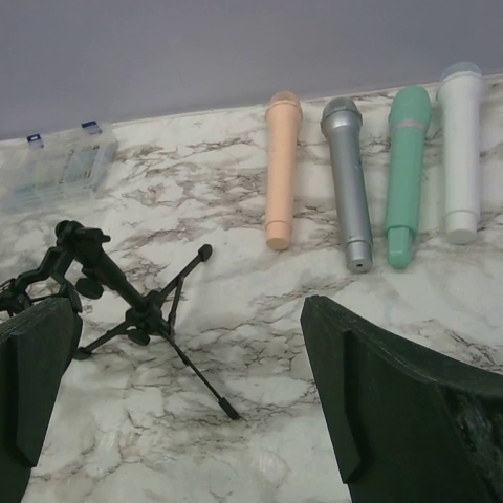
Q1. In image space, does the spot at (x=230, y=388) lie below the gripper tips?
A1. yes

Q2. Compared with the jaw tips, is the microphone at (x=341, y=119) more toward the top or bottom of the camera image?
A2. top

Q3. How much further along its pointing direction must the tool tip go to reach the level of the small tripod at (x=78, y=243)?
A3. approx. 11.5 centimeters

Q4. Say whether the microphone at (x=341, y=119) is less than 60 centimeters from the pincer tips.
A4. yes

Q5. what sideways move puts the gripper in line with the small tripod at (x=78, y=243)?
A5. left: 8.2 centimeters

